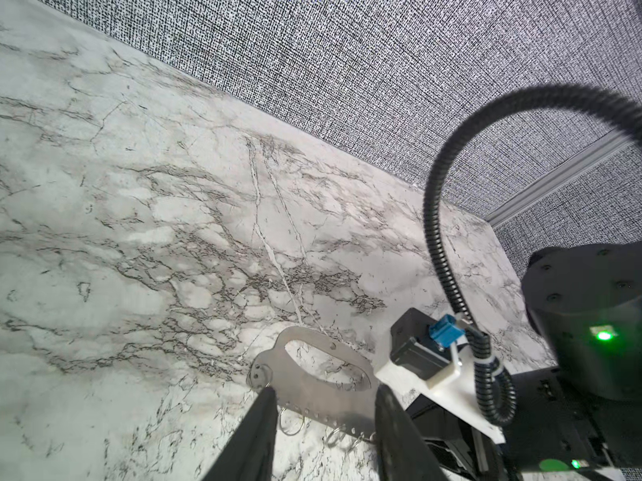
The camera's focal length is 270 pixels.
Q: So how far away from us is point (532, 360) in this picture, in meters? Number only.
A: 0.550
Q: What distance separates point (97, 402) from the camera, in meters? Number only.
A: 0.187
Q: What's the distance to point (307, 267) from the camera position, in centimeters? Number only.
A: 35.1
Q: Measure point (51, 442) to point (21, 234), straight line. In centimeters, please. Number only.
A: 14.6
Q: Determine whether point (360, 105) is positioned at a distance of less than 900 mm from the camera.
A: yes
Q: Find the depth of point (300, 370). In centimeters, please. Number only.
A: 27.5
